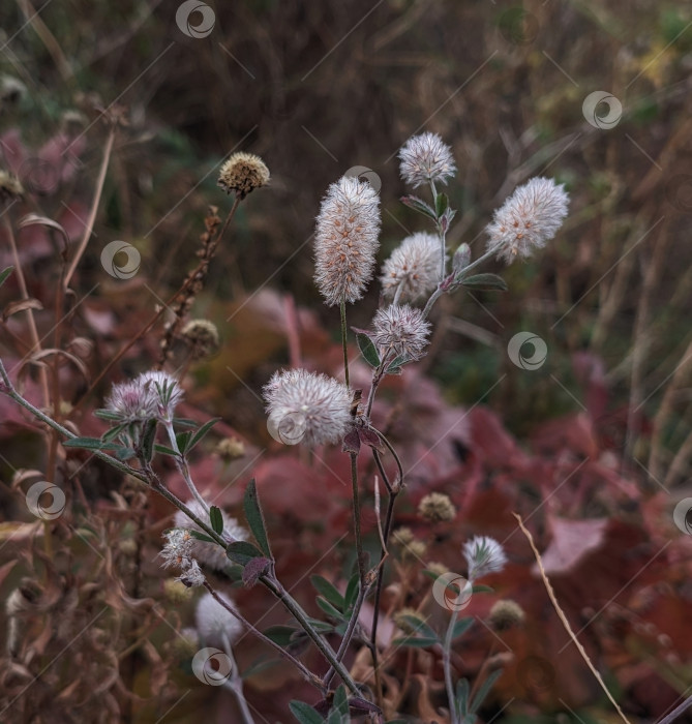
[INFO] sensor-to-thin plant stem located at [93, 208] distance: 0.298 m
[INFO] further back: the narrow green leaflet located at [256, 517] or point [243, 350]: Point [243, 350]
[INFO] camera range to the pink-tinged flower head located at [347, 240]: 0.217 m
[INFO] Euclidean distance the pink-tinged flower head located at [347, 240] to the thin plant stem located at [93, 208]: 0.103 m
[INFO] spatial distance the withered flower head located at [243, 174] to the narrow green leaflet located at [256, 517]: 0.067 m
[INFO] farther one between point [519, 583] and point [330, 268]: Point [519, 583]
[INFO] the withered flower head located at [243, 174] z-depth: 0.236 m
